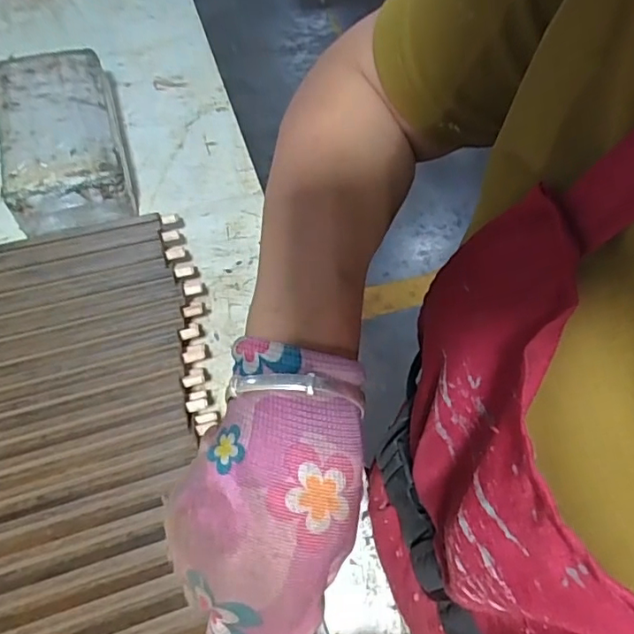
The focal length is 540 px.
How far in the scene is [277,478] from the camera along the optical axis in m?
0.213

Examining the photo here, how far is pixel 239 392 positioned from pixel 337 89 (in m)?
0.175

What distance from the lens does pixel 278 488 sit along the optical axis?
0.697ft

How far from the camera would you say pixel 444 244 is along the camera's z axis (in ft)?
5.635

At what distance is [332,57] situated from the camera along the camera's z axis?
1.015ft

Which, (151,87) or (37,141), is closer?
(37,141)

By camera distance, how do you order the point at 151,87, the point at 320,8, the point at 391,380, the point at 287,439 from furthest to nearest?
1. the point at 320,8
2. the point at 391,380
3. the point at 151,87
4. the point at 287,439

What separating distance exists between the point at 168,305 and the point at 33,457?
147 mm

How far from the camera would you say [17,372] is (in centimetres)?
41.6

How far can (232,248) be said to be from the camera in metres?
0.550

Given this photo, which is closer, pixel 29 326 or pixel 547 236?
pixel 547 236

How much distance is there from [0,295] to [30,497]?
0.574 feet

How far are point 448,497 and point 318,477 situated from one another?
6.8cm

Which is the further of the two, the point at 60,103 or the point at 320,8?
the point at 320,8

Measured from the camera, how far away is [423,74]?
0.270 m

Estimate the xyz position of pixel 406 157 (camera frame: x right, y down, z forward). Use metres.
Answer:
(0.049, -0.086, 0.297)

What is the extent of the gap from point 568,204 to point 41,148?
502mm

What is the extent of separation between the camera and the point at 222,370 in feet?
1.532

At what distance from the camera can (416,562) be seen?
30.3cm

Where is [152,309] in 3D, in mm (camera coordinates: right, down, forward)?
(-132, -6, 449)

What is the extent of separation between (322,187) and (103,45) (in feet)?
2.041

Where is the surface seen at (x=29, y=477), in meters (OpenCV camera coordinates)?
(-0.189, 0.107, 0.368)

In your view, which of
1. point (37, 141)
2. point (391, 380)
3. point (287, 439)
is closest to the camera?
point (287, 439)
